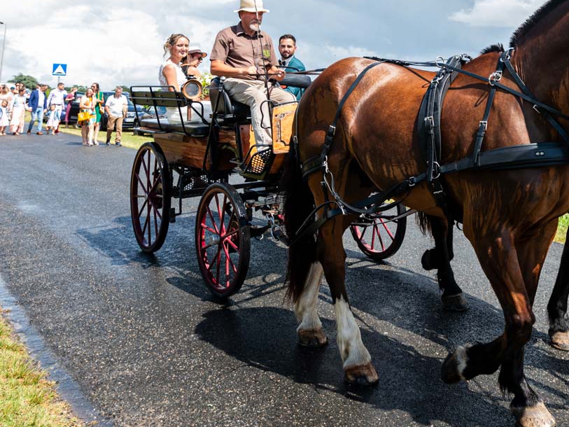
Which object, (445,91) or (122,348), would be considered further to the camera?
(122,348)

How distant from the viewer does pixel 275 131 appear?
18.2 feet

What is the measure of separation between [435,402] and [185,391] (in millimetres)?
1498

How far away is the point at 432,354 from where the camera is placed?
15.1ft

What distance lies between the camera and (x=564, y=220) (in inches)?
375

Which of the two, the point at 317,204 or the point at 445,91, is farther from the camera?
the point at 317,204

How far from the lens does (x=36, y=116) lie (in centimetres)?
2603

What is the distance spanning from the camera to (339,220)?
14.5 feet

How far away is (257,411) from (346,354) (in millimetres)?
753

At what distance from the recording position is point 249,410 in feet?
12.3

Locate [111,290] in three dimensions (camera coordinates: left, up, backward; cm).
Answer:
(156, -69, -587)

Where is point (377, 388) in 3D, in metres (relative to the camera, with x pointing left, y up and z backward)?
(-0.58, -1.08, -4.06)

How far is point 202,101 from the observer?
6.42 meters

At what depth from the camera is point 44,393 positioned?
380cm

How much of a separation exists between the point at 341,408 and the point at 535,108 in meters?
2.00

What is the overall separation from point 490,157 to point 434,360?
178 cm

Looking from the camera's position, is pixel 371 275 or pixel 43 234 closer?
pixel 371 275

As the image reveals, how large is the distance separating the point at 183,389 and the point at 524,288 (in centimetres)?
208

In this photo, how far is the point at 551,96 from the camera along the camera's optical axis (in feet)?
11.0

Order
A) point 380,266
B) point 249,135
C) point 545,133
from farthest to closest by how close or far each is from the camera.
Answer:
point 380,266, point 249,135, point 545,133

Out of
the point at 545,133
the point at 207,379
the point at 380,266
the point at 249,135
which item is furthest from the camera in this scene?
the point at 380,266

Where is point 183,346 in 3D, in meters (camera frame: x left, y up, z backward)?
(0.72, -0.94, -4.66)

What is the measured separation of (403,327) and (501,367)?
4.85 feet
